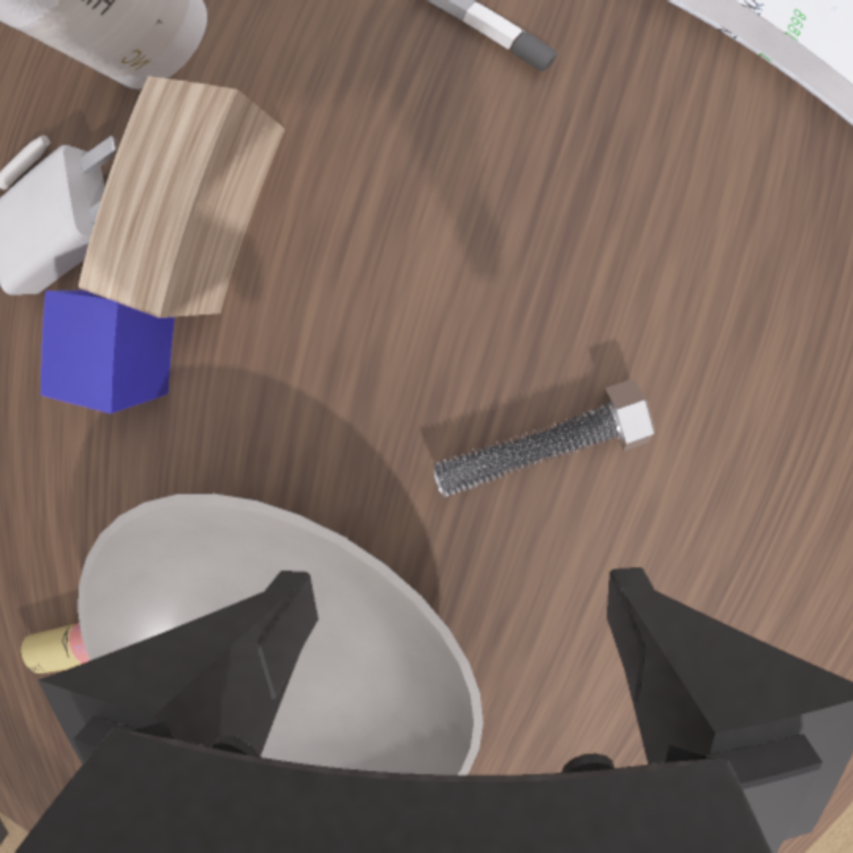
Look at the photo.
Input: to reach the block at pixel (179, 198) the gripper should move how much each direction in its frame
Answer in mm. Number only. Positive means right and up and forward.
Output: [-78, 93, 31]
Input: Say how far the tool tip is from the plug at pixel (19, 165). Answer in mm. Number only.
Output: 242
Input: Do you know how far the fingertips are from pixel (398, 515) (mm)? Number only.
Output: 80
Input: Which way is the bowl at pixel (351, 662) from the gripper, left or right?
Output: left
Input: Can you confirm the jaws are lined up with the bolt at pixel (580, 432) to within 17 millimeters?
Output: no
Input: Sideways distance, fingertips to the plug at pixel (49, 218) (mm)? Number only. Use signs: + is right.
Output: -147
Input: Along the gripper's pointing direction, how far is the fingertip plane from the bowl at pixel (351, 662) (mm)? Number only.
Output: 71
